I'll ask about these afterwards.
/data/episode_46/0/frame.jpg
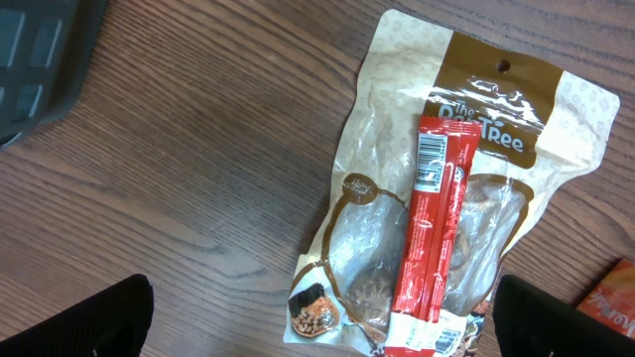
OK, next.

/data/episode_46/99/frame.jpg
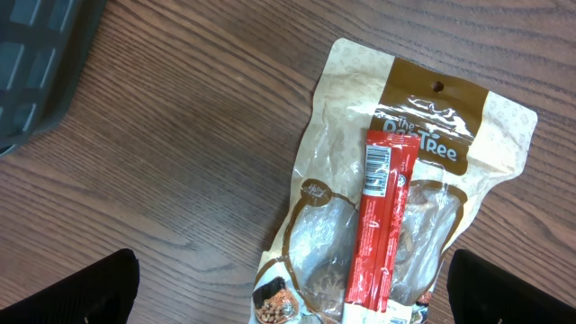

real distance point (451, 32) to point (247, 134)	162 millimeters.
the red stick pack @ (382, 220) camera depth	193 millimeters.
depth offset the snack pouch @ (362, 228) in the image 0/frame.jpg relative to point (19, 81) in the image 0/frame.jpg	62 millimeters.
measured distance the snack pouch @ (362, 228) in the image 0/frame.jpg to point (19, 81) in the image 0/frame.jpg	202 millimeters.
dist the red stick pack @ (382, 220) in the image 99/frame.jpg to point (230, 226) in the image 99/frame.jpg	121 millimeters.
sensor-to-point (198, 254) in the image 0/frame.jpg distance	246 millimeters.
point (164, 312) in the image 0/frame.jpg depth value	263 millimeters.
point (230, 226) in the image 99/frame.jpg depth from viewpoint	241 millimeters.
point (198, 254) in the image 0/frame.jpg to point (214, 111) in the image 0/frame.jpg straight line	110 millimeters.
